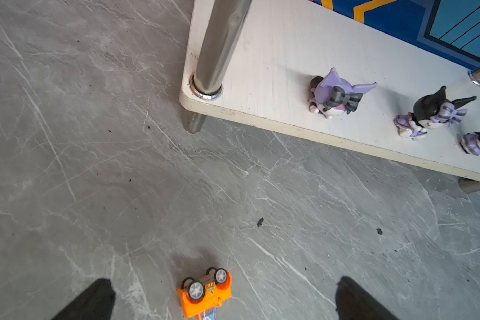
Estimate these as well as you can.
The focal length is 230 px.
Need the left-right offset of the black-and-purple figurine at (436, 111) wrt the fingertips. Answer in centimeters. right: 21.8 cm
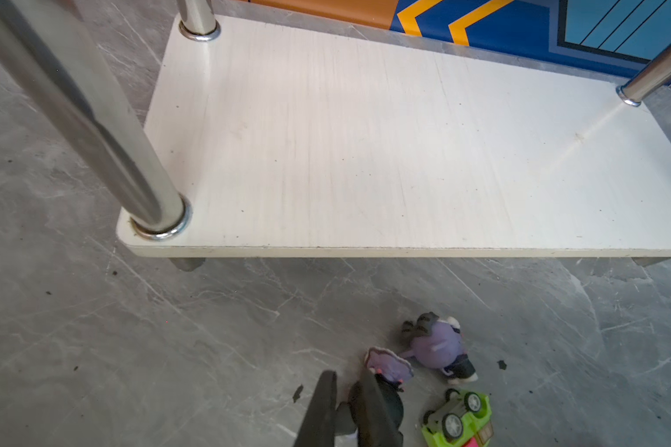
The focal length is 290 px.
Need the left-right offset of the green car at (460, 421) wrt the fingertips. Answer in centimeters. right: 7.5 cm
